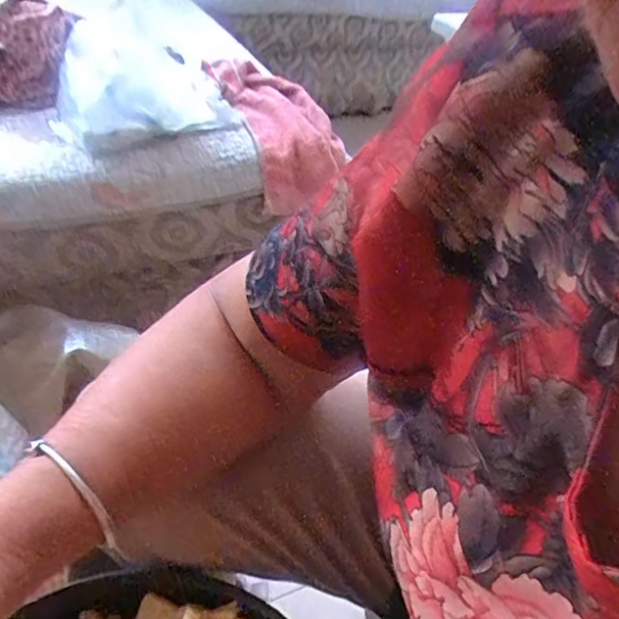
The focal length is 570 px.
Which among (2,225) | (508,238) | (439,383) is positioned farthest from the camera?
(2,225)

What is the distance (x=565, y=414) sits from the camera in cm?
19.9

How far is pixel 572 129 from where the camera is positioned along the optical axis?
190mm

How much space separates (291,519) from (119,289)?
58.7 cm

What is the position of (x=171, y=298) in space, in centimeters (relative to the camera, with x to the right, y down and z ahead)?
(-22.9, -1.9, 94.8)

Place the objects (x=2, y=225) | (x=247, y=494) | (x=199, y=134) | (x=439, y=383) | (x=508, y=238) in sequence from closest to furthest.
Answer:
(x=508, y=238) < (x=439, y=383) < (x=247, y=494) < (x=2, y=225) < (x=199, y=134)

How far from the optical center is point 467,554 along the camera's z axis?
9.42 inches

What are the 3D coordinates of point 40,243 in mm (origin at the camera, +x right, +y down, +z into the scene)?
(-350, -86, 741)

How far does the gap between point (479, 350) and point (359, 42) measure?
68.70 inches

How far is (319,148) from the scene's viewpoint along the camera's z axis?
83.2 centimetres

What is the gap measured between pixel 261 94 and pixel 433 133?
2.513ft

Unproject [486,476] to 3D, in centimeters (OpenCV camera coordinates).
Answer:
(7.1, 6.7, 22.9)

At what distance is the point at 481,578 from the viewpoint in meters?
0.236

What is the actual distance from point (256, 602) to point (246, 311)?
0.214 meters

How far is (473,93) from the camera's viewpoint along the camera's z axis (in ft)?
0.659

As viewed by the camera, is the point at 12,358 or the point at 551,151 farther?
the point at 12,358

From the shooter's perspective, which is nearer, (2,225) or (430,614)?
(430,614)

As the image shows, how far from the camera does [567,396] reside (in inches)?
7.76

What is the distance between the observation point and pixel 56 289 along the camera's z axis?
846 millimetres

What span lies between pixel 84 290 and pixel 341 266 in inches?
27.31

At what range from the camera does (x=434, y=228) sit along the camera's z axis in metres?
0.225

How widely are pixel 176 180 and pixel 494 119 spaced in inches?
24.26

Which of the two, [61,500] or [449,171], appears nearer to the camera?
[449,171]
